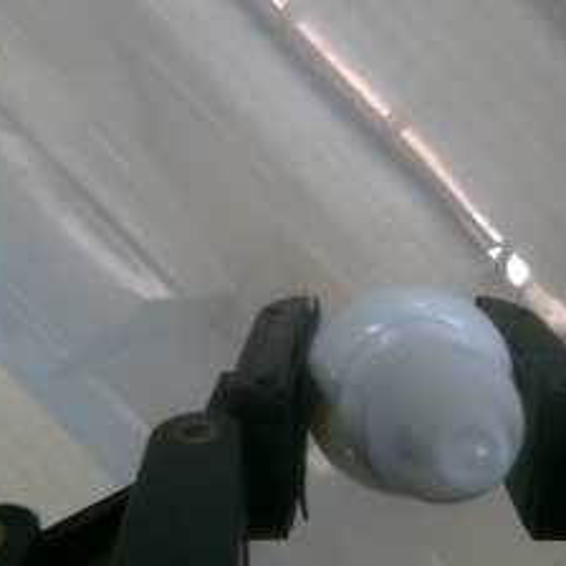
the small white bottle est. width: 2.7cm
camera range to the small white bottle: 6.6cm
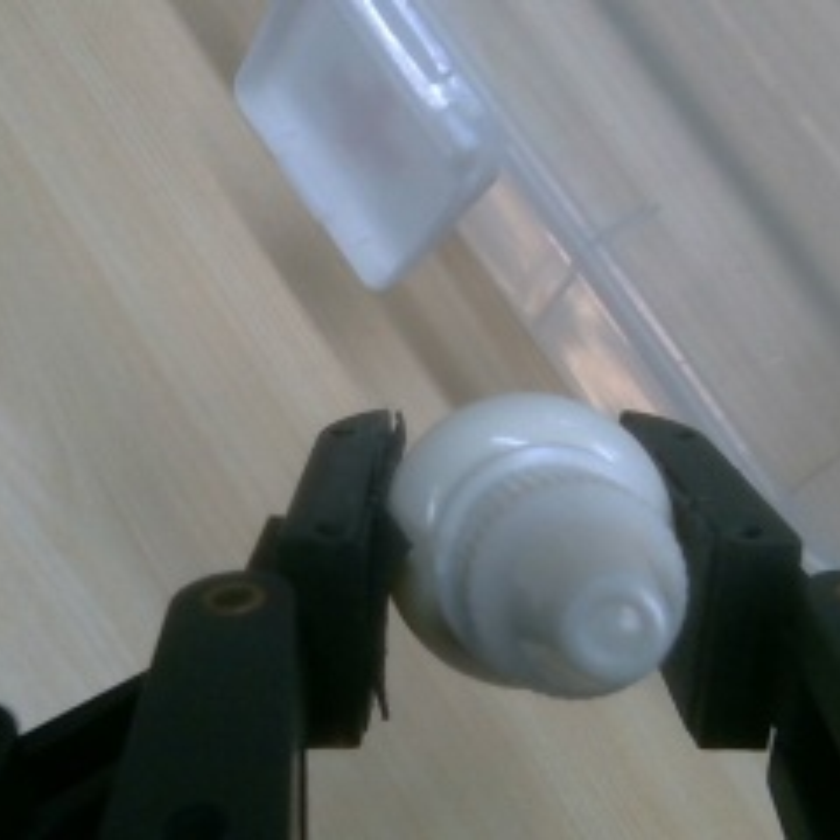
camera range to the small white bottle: 6.7cm
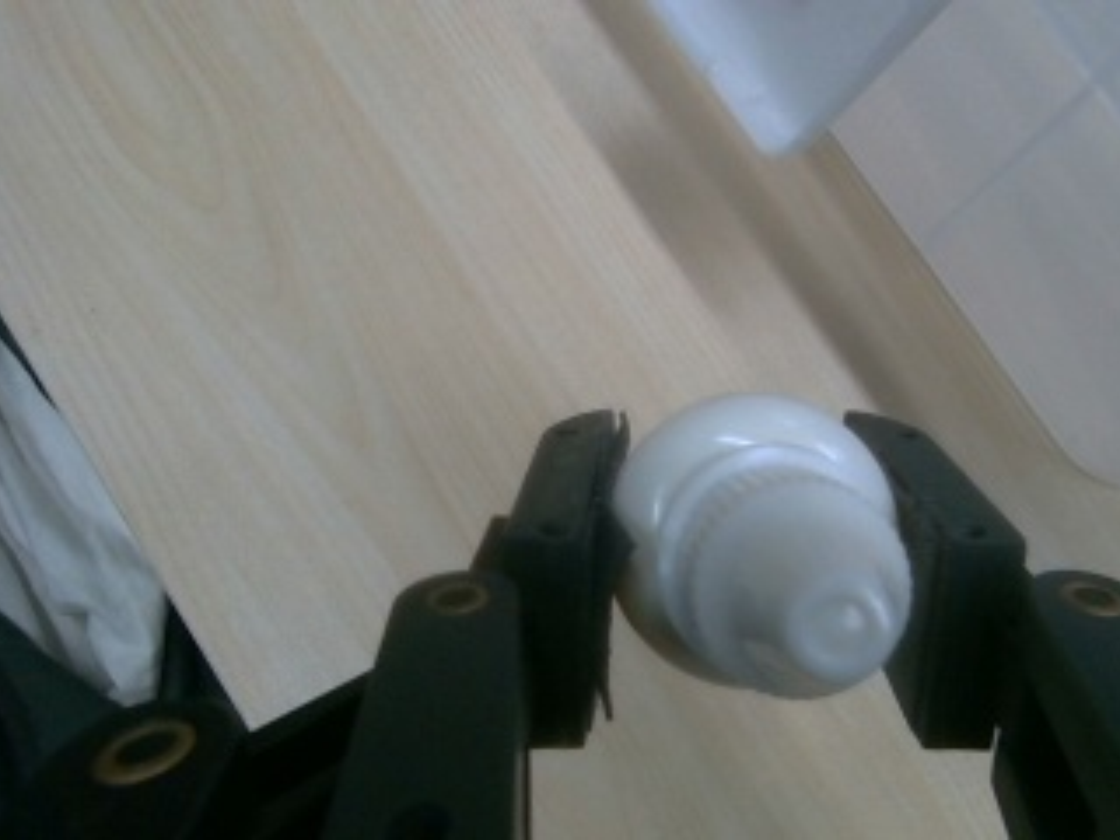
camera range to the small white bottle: 6.7cm
